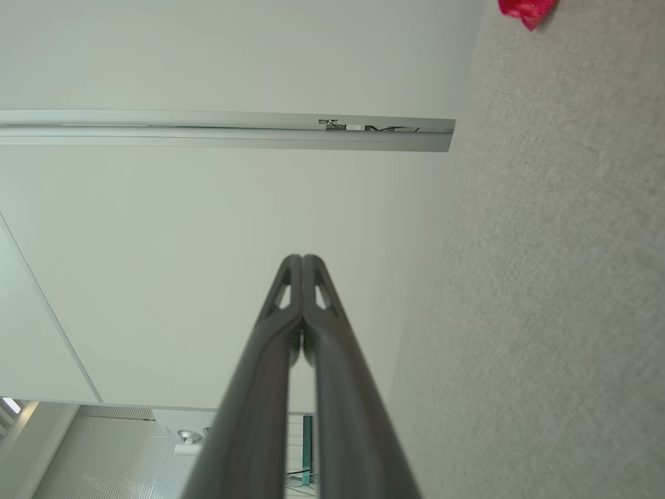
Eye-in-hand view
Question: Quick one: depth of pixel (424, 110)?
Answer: 65.7 centimetres

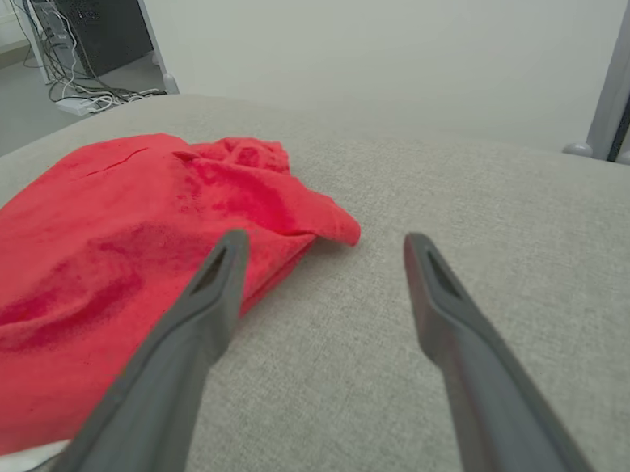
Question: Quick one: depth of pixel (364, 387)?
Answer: 18.1 centimetres

